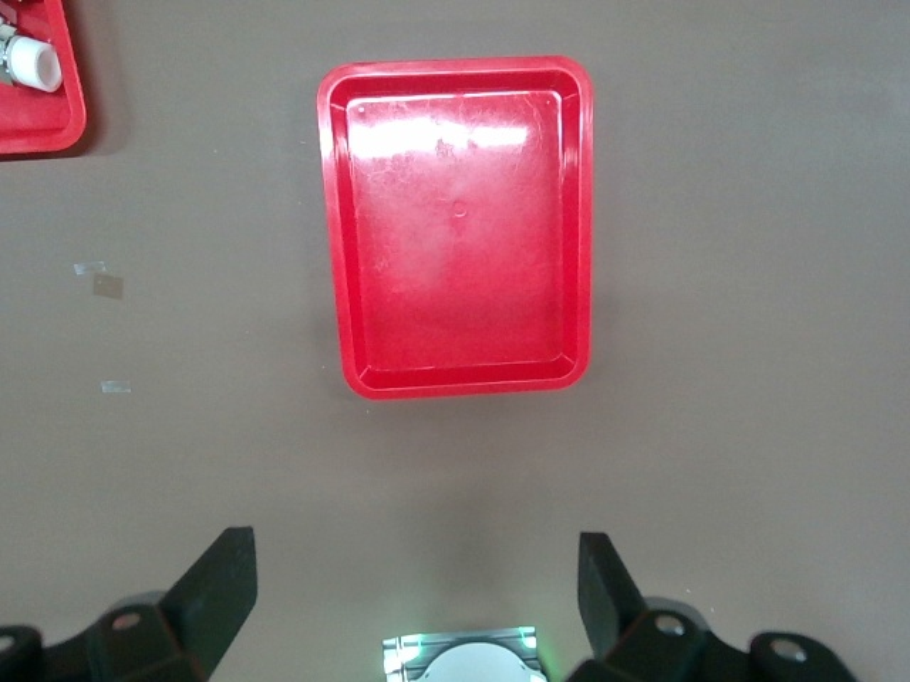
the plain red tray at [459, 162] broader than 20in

no

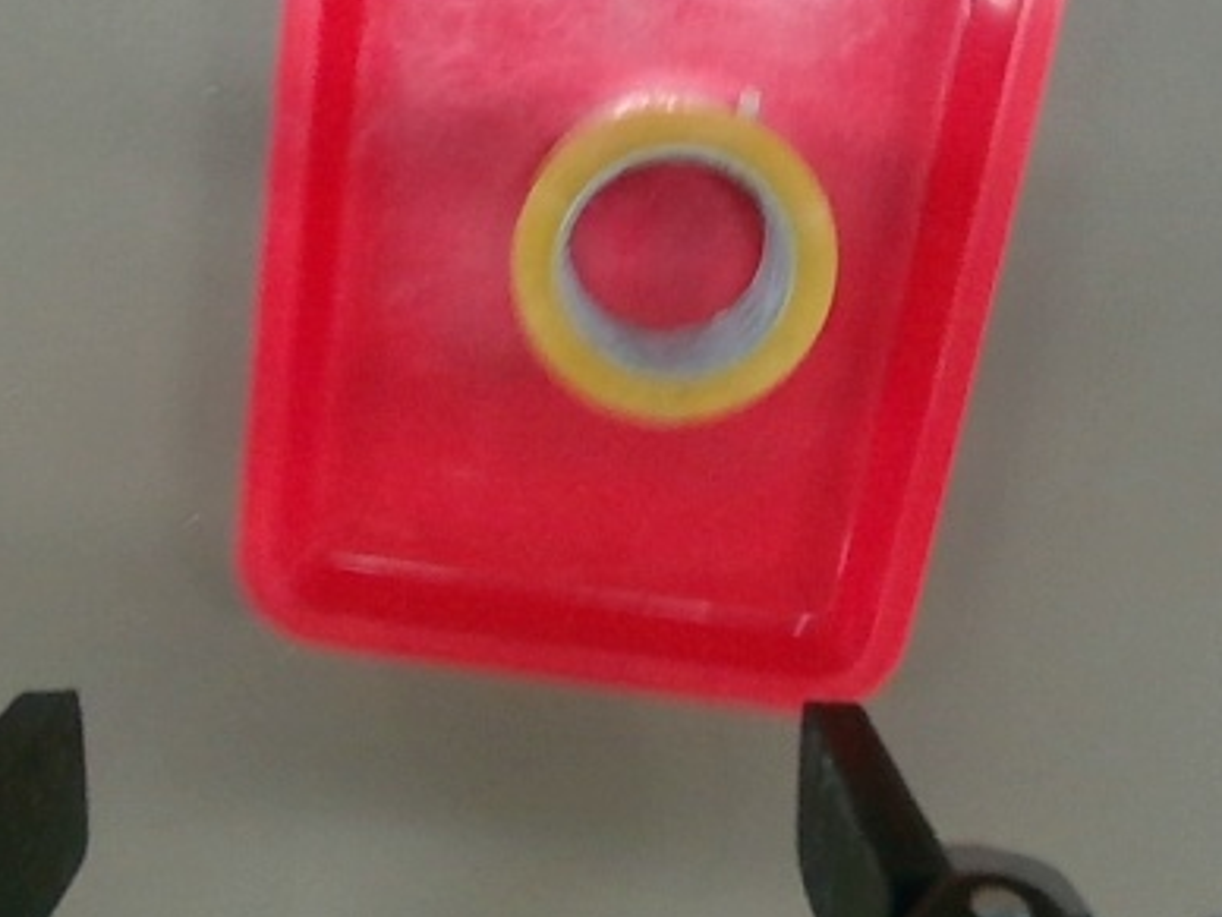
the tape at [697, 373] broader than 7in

no

